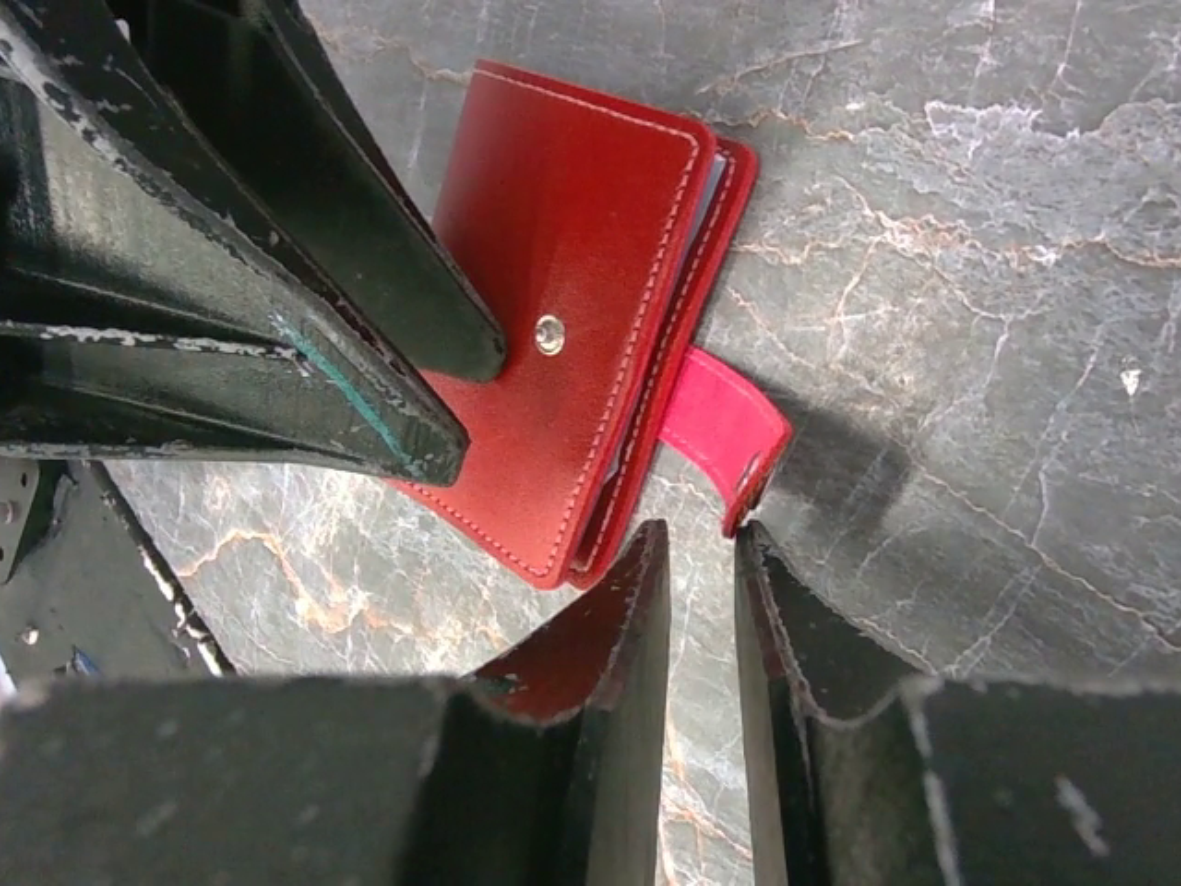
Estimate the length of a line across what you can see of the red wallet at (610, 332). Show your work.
True size ≈ 10.2 cm
Opposite edges: (575, 581), (643, 106)
Size in pixels = √((643 - 575)² + (581 - 106)²) = 480 px
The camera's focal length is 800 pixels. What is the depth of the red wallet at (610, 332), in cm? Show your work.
Depth = focal length × true size / size in pixels = 800 × 10.2 / 480 = 17.0 cm
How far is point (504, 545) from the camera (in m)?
0.183
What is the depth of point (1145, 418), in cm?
12.8
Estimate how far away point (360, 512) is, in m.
0.231
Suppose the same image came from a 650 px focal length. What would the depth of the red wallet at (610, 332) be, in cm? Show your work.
Depth = focal length × true size / size in pixels = 650 × 10.2 / 480 = 13.8 cm
